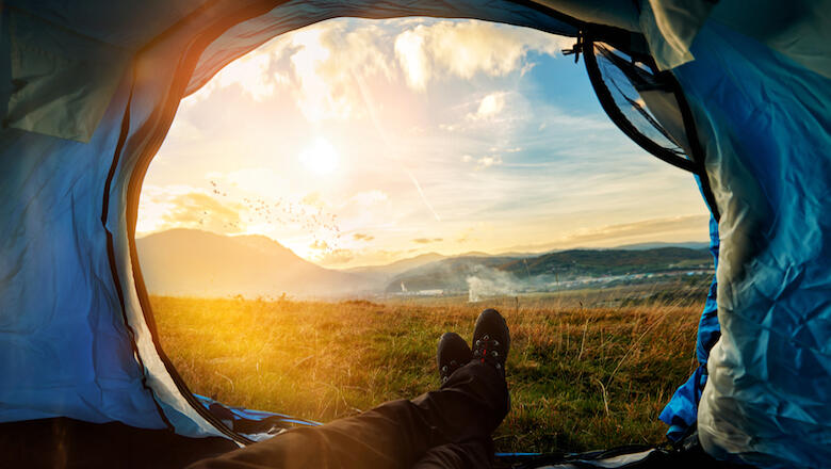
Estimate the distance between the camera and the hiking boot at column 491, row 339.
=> 1.60 m
